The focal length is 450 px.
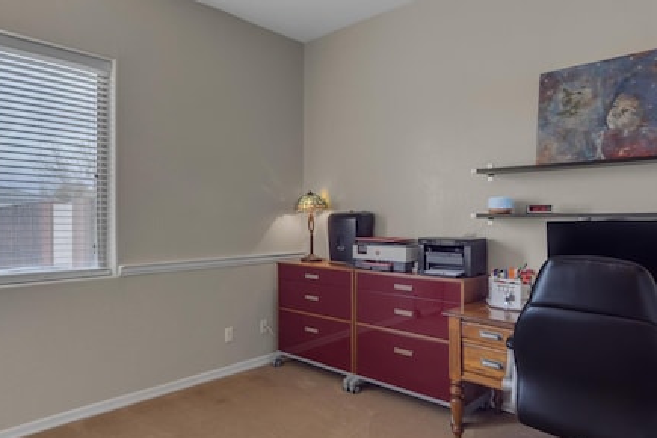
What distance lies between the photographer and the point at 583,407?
5.77ft

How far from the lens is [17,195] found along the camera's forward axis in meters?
2.35

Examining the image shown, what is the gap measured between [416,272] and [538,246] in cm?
74

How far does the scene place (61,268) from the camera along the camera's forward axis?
254 cm

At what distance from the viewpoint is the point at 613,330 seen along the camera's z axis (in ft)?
5.45

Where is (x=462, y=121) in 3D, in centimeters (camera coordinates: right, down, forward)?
(90, -67, 323)

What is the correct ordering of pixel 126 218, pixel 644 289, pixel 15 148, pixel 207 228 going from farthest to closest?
pixel 207 228 > pixel 126 218 > pixel 15 148 > pixel 644 289

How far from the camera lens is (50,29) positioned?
2.44m

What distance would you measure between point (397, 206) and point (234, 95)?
60.5 inches

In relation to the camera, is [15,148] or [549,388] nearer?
[549,388]

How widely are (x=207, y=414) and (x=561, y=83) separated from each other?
2.88 metres

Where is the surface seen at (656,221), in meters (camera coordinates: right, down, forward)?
(1.55, 0.01, 2.38)

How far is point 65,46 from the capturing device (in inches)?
98.5

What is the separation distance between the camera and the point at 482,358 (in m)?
2.44

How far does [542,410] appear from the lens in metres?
1.85

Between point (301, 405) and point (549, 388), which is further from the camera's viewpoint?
point (301, 405)

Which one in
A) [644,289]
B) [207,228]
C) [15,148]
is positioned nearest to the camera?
[644,289]

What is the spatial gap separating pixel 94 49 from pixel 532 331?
9.13 ft

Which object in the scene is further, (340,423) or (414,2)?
(414,2)

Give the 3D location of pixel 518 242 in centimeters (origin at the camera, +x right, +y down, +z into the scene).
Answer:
(116, 14, 299)

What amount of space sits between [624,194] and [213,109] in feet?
8.65

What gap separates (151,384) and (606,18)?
3511mm

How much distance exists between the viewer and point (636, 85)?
257cm
